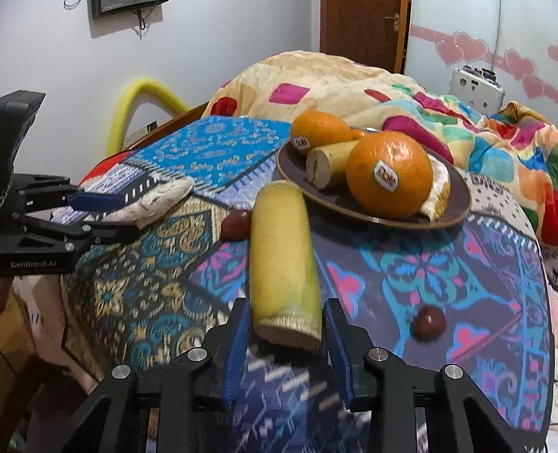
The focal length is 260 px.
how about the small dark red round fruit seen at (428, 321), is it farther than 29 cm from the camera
no
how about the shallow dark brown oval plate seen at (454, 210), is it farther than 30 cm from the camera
no
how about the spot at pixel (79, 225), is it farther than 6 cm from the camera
yes
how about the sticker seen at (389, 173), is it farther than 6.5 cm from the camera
yes
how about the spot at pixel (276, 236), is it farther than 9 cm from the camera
yes
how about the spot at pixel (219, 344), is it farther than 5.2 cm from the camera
yes
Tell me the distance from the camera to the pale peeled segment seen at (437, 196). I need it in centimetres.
18.5 cm
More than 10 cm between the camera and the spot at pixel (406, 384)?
no
